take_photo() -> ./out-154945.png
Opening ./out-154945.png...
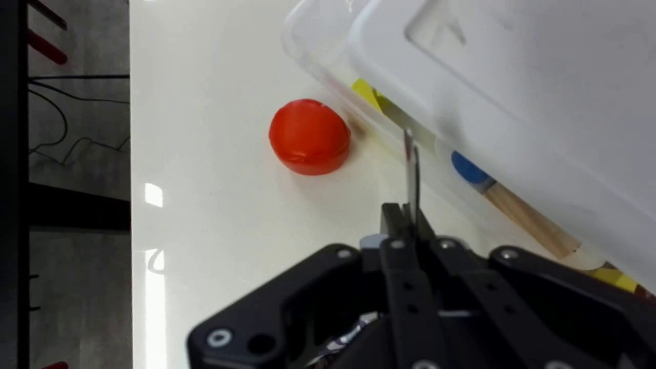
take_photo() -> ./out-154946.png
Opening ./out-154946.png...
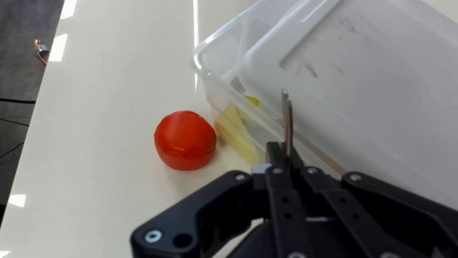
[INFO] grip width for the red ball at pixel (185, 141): 5.7 centimetres.
